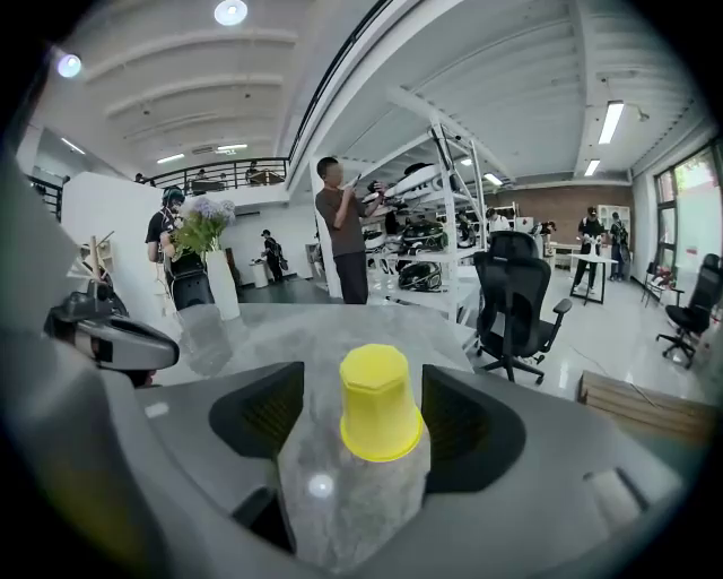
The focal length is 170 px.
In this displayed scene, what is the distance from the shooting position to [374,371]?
10.4 cm

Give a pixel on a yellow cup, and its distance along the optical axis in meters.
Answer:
(382, 404), 0.092 meters

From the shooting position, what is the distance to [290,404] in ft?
0.24

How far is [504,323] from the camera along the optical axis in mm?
935

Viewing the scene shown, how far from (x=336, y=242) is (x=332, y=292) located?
157.2cm

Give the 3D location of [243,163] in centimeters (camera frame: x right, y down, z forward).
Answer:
(-346.9, -346.9, 376.4)

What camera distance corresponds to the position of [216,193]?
3249 mm

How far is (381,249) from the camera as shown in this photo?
5.727ft

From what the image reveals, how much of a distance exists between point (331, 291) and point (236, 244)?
3.81 m

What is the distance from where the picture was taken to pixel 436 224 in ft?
4.33

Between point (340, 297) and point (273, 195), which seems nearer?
point (340, 297)

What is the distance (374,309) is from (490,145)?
4.05m

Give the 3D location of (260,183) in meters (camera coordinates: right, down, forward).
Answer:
(-2.962, -2.863, 4.111)

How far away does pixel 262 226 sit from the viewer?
4735mm

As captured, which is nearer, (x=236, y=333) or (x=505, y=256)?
(x=236, y=333)

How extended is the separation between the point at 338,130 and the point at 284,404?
8.654 ft

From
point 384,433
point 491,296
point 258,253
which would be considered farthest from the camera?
point 258,253

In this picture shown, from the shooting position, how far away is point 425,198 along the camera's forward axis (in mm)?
1043
